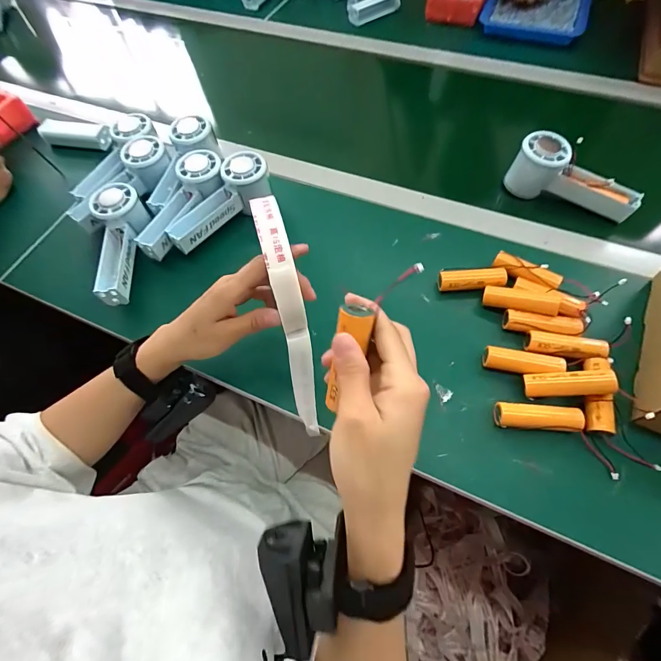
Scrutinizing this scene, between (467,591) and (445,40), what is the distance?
108.2cm

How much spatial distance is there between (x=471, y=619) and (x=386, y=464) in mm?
769

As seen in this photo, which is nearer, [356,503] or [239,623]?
[356,503]

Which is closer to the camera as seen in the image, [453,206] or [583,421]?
[583,421]

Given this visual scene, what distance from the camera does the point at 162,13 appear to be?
749mm

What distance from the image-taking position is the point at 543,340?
357 millimetres

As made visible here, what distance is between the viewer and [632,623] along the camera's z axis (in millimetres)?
559

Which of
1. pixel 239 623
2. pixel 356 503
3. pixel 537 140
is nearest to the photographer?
pixel 356 503

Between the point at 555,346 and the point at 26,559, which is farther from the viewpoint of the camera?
the point at 555,346

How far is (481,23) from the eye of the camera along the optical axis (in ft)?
2.082

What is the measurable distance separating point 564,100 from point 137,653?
1.092 metres

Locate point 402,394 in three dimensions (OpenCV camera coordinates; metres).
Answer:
(0.039, 0.035, 0.191)

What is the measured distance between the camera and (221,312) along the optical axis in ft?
0.937

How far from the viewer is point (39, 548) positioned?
0.664 ft

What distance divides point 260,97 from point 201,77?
0.152 metres

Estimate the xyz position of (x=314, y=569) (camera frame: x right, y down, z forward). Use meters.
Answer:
(-0.009, 0.134, 0.198)

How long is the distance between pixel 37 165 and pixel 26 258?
0.605 ft

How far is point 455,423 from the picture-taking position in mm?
344

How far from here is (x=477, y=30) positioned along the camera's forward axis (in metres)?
0.648

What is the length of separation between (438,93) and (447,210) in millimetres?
562

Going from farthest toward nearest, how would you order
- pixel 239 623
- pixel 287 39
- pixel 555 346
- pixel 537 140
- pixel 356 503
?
pixel 287 39, pixel 537 140, pixel 555 346, pixel 239 623, pixel 356 503

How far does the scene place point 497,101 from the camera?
0.837 m

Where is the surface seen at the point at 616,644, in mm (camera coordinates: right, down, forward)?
(455, 499, 563)
